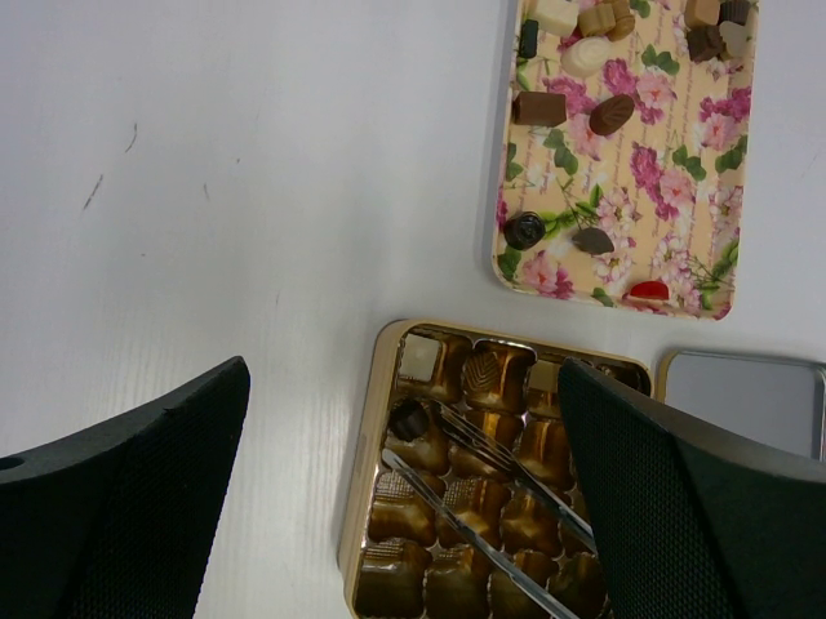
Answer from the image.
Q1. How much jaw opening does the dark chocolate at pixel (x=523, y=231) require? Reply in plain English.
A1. Probably around 2.9 cm.

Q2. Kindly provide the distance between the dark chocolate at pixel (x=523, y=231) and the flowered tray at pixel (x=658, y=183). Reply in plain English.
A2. Roughly 13.4 cm in a straight line.

